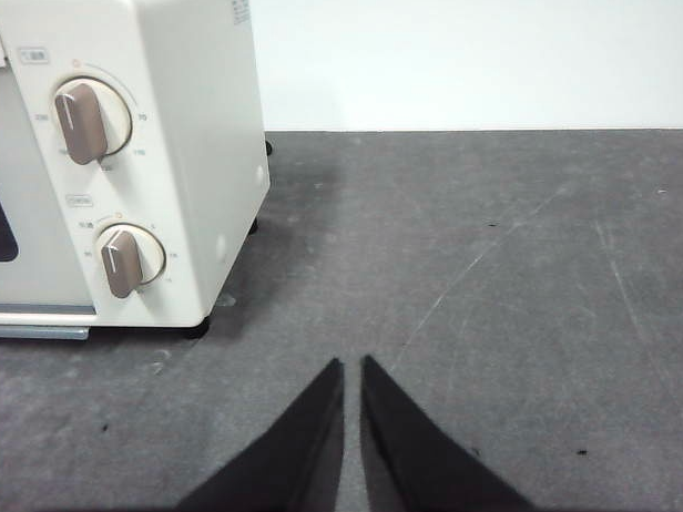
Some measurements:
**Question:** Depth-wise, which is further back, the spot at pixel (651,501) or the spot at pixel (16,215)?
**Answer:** The spot at pixel (16,215).

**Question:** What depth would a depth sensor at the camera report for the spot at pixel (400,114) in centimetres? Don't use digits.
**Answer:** Sixty-eight centimetres.

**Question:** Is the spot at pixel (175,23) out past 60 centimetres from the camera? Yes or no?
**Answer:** No.

